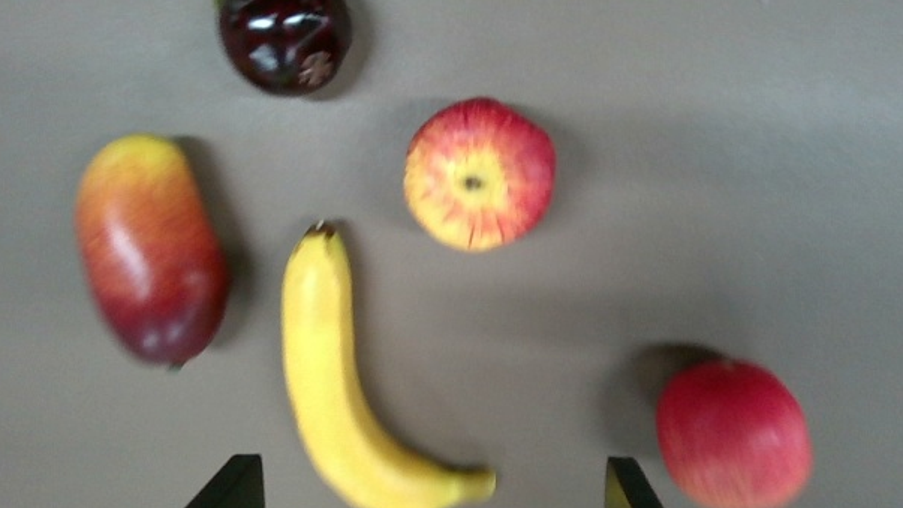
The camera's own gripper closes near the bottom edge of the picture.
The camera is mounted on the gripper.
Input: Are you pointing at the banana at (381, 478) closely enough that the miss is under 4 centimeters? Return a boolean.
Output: False
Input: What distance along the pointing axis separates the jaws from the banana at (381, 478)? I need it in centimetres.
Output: 16.2 centimeters.
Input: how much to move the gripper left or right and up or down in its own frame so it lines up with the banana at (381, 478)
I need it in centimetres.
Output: 4.1 centimeters to the left, 7.3 centimeters down.
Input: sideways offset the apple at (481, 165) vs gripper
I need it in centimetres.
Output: 1.5 centimeters to the right.
